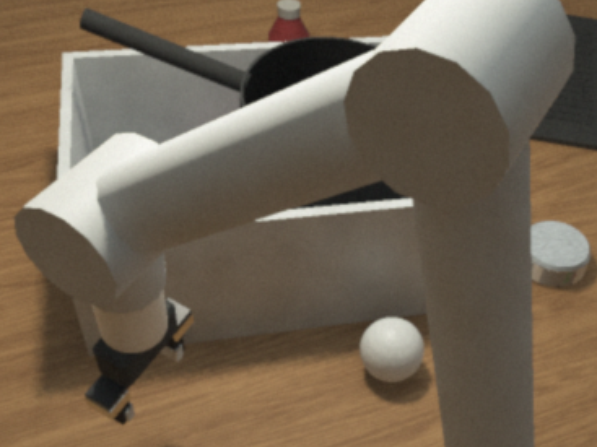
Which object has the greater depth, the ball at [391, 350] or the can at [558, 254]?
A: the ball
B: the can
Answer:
B
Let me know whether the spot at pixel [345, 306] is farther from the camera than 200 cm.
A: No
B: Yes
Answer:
A
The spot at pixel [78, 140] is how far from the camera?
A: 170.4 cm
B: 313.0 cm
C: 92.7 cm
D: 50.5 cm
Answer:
C
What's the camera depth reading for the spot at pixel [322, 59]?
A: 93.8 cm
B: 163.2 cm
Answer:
A
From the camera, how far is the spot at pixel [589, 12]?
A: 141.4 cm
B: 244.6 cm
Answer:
A
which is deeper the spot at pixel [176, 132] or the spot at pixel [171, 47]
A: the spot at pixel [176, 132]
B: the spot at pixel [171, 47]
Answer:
A
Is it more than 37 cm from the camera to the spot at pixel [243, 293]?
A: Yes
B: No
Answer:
A
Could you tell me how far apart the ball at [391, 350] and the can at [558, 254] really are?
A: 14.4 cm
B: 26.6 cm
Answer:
B
